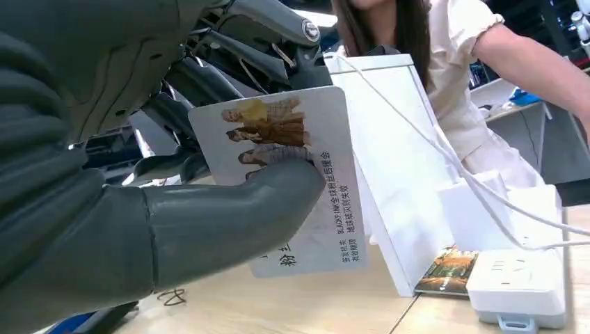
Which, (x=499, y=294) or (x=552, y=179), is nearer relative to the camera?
(x=499, y=294)

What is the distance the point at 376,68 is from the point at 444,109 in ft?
1.357

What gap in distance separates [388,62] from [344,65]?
0.289 feet

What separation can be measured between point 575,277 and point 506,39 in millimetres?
467

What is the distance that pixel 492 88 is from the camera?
210.4 centimetres

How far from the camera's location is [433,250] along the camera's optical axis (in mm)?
321

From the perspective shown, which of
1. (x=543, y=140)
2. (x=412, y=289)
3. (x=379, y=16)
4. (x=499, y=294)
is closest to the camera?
(x=499, y=294)

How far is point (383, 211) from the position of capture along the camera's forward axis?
0.289m

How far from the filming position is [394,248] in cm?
28.6

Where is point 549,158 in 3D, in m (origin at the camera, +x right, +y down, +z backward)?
(1.710, -0.071, -2.017)

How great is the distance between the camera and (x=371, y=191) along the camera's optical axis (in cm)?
28.6

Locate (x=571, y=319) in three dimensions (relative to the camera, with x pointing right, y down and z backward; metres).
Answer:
(0.173, 0.096, -0.188)

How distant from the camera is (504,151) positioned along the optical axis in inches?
25.04

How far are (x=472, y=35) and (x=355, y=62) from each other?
382mm

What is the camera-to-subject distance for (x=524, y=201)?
336mm

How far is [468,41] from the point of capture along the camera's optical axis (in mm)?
566

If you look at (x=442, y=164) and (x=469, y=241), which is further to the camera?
(x=442, y=164)

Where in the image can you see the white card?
(321,125)
